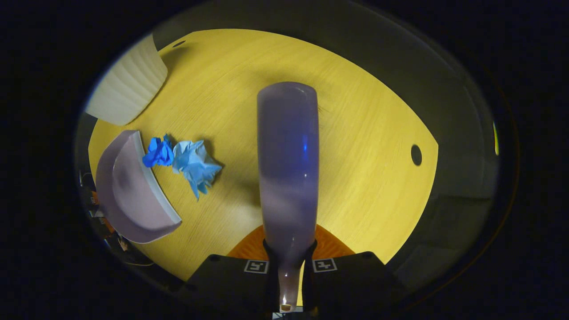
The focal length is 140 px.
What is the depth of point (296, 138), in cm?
7.5
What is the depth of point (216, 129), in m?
0.17
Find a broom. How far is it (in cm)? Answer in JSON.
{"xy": [288, 169], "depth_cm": 7.9}
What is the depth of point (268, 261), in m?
0.07
